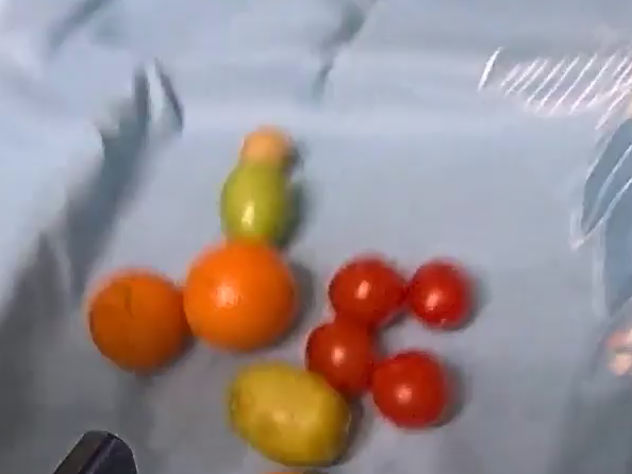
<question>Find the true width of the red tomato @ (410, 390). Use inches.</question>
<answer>1.1 in</answer>
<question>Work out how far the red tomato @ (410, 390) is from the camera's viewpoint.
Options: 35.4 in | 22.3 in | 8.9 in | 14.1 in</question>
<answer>8.9 in</answer>
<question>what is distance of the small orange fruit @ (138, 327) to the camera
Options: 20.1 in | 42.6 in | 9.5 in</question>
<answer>9.5 in</answer>
